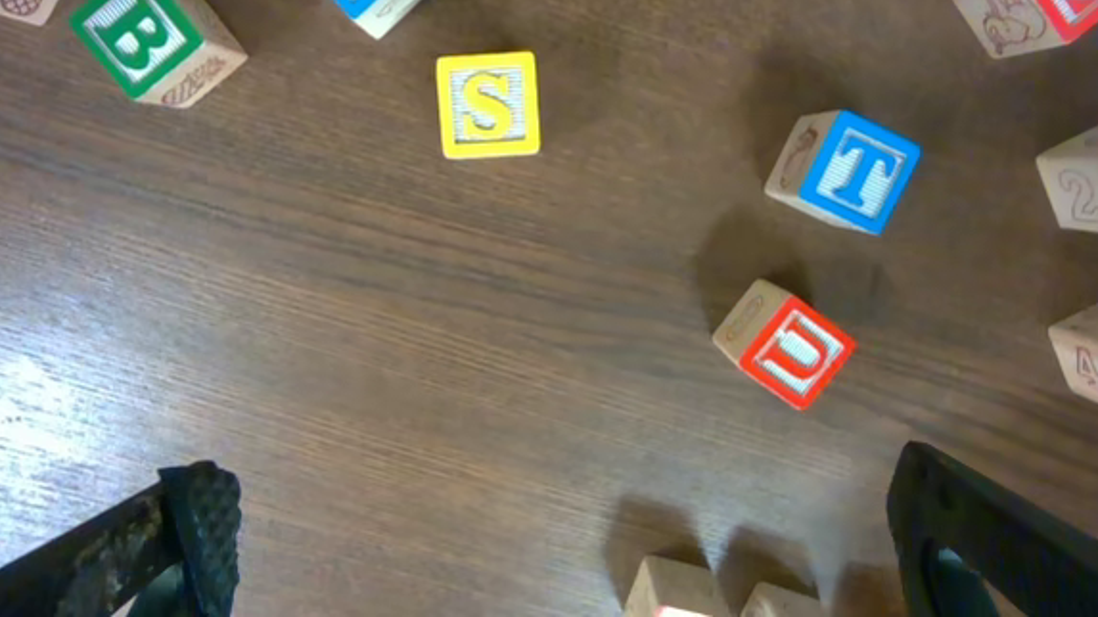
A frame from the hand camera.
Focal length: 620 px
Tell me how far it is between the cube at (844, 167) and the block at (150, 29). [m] roughly 0.22 m
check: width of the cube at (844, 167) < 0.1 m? yes
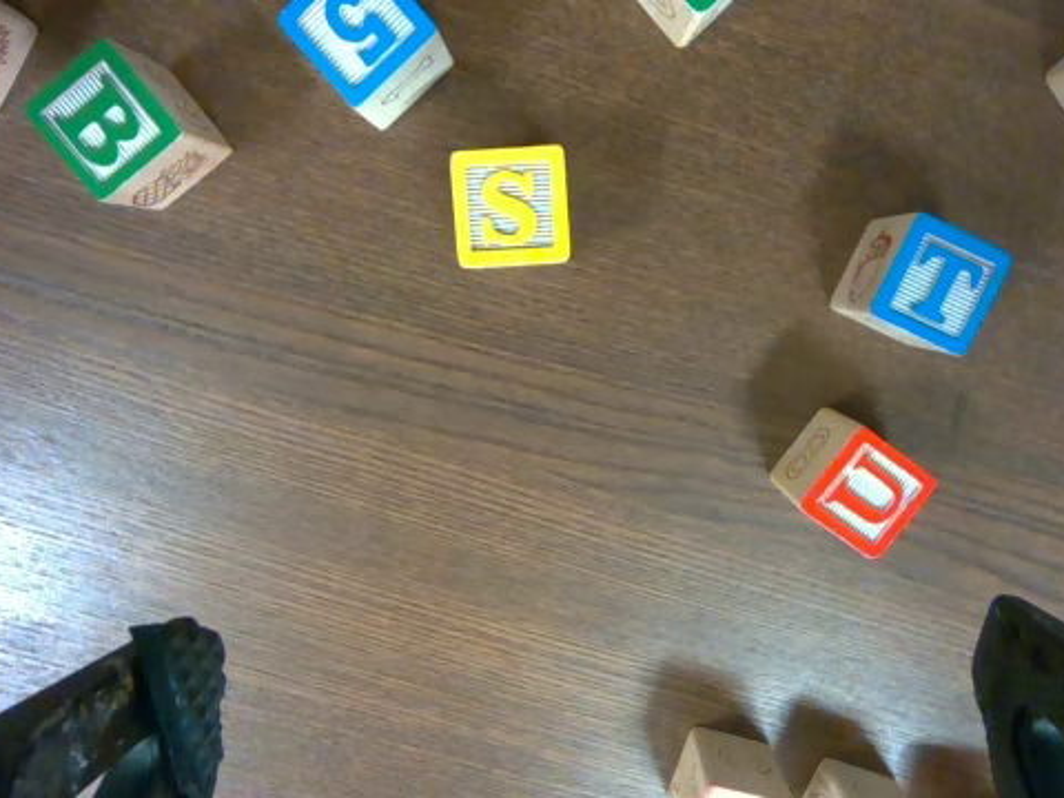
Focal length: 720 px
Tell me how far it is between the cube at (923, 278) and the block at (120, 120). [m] roughly 0.22 m
